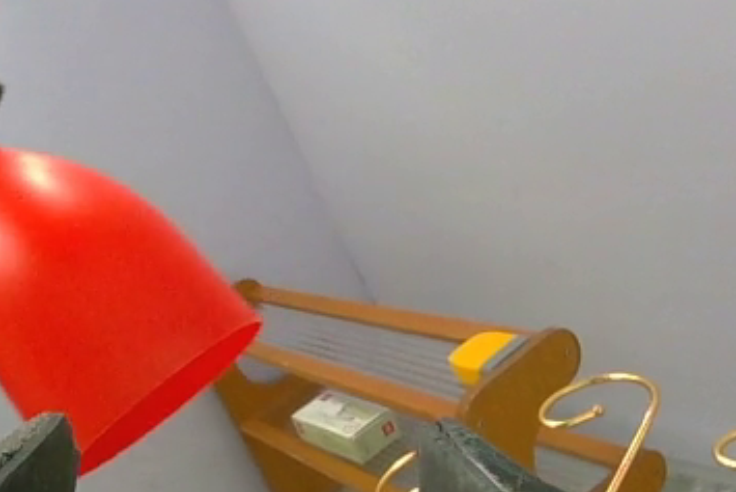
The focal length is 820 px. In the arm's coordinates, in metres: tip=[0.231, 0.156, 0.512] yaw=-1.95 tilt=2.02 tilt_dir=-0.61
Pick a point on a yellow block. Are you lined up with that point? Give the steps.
Yellow block: at (467, 360)
Where the gripper would land if lowered vertically: below the picture
Gap right in the picture ≈ 0.056 m
Gap up in the picture ≈ 0.383 m
Picture right, in the arm's axes = (cos(yaw), sin(yaw)) = (cos(-1.95), sin(-1.95)) = (-0.370, -0.929)
Picture up, in the arm's axes = (-sin(yaw), cos(yaw)) = (0.929, -0.370)
Move = gap right * picture right + gap up * picture up = 0.056 * (-0.370, -0.929) + 0.383 * (0.929, -0.370) = (0.335, -0.194) m
Target = tip + move = (0.231, 0.156) + (0.335, -0.194) = (0.566, -0.038) m
Distance to move = sqrt(0.335^2 + (-0.194)^2) = 0.387 m
Lined up (within 0.02 m)? 0.387 >= 0.02, so no
